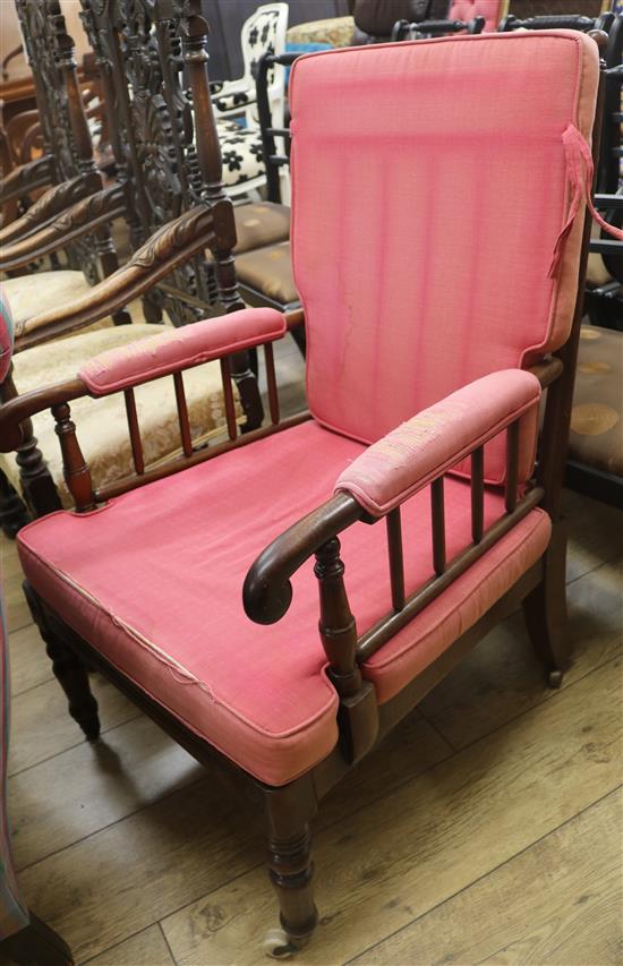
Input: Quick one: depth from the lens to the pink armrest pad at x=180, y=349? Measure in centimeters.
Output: 166.1 centimeters.
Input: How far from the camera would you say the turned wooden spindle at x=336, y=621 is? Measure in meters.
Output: 1.300 meters.
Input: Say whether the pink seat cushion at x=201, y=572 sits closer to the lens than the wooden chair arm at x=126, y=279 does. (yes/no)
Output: Yes.
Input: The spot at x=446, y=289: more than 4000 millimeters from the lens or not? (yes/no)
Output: No.
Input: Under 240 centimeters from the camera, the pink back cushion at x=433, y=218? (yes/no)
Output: Yes.
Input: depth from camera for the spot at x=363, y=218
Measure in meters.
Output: 1.663 meters.
